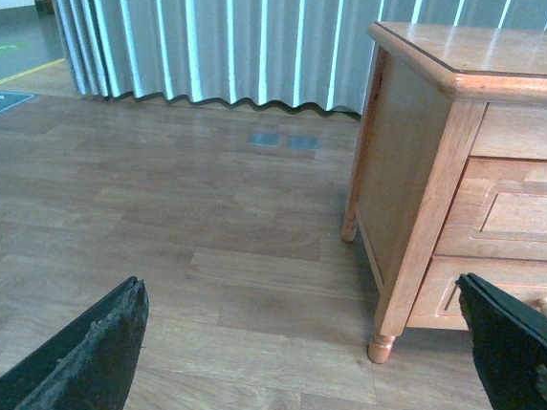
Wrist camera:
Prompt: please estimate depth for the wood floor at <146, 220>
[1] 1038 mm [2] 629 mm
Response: [1] 1038 mm

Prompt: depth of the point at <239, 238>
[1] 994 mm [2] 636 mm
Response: [1] 994 mm

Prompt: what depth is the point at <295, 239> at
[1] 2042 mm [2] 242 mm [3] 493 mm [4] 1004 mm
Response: [4] 1004 mm

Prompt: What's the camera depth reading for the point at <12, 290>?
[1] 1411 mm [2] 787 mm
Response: [2] 787 mm

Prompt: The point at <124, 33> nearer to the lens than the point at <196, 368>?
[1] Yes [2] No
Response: [2] No

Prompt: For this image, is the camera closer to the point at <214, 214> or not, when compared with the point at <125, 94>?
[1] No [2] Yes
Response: [2] Yes

